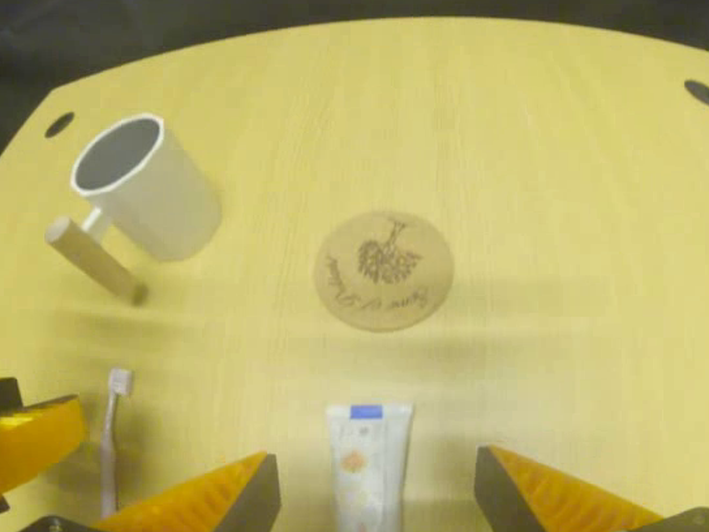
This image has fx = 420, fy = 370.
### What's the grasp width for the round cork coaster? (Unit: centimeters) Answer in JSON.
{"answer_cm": 9.2}

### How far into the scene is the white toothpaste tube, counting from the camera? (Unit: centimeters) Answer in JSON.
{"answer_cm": 21.8}

